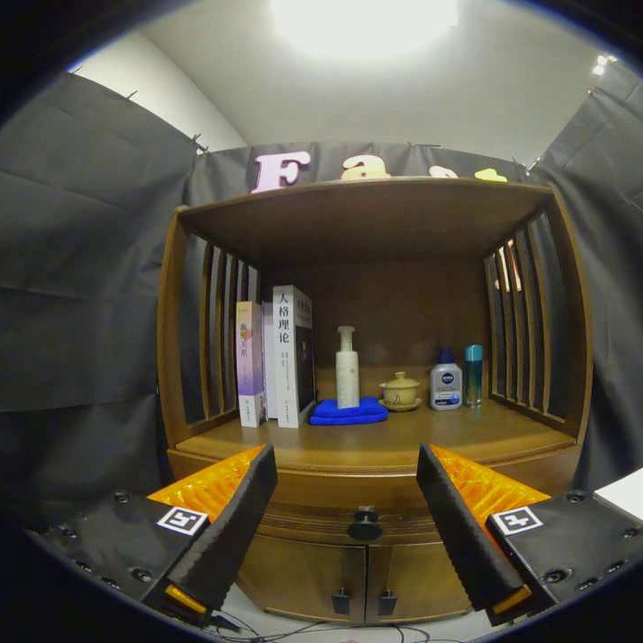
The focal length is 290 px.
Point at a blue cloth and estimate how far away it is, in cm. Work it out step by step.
Location: (329, 416)
Opposite edges: (312, 414), (385, 409)
Apparent size = sqrt((385 - 312)**2 + (414 - 409)**2) = 73 px
Actual size ~ 12.4 cm
Distance = focal length * actual size / apparent size = 290 * 12.4 / 73 = 49.3 cm
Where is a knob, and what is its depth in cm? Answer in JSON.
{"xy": [364, 530], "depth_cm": 24.3}
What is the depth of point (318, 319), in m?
0.659
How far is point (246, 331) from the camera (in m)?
0.454
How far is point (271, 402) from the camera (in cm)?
48.8
